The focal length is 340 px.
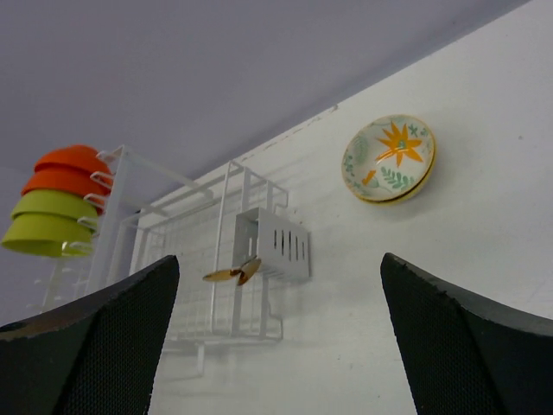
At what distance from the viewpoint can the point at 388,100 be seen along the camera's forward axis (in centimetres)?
54.3

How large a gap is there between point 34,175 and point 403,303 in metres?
0.552

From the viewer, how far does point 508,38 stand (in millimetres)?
450

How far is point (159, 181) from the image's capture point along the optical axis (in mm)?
867

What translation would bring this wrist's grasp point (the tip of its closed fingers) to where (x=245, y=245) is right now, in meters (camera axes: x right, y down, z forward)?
(-0.053, 0.028, 0.341)

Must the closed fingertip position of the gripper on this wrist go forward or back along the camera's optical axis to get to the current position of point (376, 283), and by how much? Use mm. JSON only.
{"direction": "forward", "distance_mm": 303}

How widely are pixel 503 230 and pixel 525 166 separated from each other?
79 millimetres

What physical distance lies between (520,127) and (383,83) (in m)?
0.230

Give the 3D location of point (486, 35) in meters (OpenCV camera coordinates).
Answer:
(0.286, -0.250, 0.472)

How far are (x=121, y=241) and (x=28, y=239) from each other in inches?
13.35

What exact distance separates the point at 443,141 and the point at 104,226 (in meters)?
0.487

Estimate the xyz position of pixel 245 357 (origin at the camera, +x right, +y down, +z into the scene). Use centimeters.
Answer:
(-6.2, 23.5, 55.2)

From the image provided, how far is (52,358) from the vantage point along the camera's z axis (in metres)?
0.067

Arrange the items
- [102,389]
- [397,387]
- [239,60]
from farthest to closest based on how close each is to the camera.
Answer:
1. [239,60]
2. [397,387]
3. [102,389]

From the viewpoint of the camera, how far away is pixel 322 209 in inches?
21.74

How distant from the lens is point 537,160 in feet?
1.242

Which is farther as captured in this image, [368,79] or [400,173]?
[368,79]

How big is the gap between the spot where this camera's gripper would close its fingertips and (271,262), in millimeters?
306

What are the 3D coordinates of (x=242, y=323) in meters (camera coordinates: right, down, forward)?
(-0.070, 0.189, 0.579)

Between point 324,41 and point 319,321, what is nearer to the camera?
point 319,321

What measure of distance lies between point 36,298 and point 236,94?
25.39 inches

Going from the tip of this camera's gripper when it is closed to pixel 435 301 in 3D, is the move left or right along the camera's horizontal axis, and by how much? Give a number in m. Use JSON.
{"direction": "right", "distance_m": 0.045}

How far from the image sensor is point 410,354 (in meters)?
0.116

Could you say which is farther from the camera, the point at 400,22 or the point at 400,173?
the point at 400,22

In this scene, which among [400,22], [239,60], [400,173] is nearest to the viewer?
[400,173]

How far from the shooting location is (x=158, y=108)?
25.26 inches

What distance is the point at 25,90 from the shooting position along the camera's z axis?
591 mm
